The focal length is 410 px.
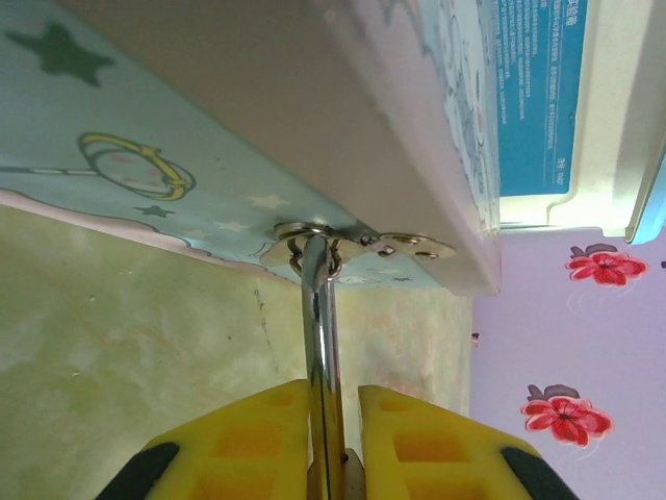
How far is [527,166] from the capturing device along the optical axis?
31.3cm

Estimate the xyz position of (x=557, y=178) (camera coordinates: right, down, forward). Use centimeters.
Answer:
(17.4, -5.5, 31.5)

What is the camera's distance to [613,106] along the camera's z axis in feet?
0.817

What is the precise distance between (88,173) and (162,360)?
0.186 ft

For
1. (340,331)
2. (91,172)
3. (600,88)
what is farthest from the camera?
(600,88)

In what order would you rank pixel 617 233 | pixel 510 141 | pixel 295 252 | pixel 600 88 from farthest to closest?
pixel 617 233, pixel 510 141, pixel 600 88, pixel 295 252

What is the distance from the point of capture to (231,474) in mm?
57

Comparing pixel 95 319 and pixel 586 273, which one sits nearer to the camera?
pixel 95 319

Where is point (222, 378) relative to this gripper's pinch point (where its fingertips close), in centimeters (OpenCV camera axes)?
(-3.4, 0.9, 2.6)

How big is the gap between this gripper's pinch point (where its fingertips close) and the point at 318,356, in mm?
20

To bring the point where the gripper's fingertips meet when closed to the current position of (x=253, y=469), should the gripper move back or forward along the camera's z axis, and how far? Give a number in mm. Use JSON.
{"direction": "back", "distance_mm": 38}

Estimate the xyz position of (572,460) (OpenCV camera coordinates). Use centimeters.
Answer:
(34.9, 30.7, 58.9)

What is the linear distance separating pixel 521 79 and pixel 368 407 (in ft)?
0.815

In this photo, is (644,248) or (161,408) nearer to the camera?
(161,408)

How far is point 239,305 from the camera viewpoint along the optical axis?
0.428ft

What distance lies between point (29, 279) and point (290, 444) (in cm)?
5.6

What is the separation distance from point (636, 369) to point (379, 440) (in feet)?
2.421

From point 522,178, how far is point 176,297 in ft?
0.983

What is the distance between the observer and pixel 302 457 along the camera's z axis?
61 millimetres

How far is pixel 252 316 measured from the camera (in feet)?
0.446

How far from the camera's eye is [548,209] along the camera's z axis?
0.349 m

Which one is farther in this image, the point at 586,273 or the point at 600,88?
the point at 586,273

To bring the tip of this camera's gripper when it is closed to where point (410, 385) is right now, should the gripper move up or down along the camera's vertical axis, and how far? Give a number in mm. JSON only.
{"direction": "down", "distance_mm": 75}

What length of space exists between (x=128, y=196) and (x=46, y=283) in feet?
0.085

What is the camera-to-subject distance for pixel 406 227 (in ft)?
0.244

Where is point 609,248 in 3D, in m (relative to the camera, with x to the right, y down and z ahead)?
(0.499, -0.002, 0.732)

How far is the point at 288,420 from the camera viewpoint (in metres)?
0.071
